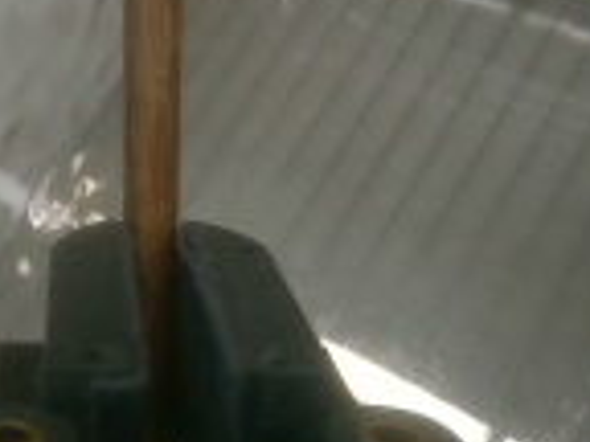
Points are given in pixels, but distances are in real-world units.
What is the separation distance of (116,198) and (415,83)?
86 millimetres

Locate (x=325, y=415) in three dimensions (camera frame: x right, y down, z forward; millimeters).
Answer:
(2, 16, 73)

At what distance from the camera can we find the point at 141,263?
0.088 metres

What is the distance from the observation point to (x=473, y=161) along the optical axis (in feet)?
0.797

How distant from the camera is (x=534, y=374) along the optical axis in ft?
0.725

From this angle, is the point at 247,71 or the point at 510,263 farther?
the point at 247,71

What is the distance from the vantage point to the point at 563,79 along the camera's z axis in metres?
0.250

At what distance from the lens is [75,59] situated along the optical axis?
0.781 feet

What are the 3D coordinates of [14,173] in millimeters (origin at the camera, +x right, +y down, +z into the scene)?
(-76, -13, 233)

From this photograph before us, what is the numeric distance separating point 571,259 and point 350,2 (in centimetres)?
9.2

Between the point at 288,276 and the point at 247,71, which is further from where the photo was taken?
the point at 247,71

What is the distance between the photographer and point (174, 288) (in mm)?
89

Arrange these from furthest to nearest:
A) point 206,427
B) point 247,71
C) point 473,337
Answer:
point 247,71
point 473,337
point 206,427

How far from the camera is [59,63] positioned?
0.231 meters

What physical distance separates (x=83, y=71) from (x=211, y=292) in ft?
0.571

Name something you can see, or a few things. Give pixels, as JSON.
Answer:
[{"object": "brown chopstick", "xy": [153, 10]}]

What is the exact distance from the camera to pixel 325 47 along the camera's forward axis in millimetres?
259

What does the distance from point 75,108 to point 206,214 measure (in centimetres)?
4.9
